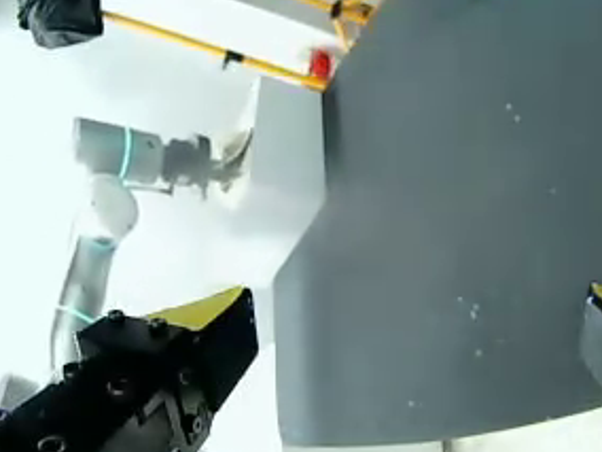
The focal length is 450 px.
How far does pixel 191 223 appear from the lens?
189.2 cm

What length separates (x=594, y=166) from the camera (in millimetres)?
269

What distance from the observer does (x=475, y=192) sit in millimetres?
401

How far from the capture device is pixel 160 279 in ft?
5.85

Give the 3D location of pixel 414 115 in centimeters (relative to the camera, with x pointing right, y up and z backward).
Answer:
(14.0, 13.7, -53.4)

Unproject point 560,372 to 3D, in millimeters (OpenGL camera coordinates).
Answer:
(178, -117, -276)

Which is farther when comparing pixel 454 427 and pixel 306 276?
pixel 306 276

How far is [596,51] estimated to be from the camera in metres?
0.27

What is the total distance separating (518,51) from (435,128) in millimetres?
141

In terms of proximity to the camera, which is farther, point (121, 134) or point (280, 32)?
point (280, 32)

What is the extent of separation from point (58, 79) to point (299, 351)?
183.8cm

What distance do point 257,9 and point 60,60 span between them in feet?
3.73

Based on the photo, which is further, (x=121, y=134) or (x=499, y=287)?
(x=121, y=134)

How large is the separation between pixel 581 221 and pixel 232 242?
66.1 centimetres

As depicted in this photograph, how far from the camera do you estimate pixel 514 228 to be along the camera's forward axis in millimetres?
345

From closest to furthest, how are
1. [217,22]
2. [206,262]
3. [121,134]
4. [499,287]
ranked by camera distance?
1. [499,287]
2. [121,134]
3. [206,262]
4. [217,22]

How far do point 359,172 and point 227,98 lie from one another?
1.66 m

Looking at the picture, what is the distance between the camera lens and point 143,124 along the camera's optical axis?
6.446ft

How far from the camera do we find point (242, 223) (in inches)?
31.41

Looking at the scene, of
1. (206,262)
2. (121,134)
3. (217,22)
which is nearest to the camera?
(121,134)

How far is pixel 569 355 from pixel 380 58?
536mm

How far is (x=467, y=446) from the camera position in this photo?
1.36m

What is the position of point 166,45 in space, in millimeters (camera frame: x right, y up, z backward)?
(-746, 883, -2143)
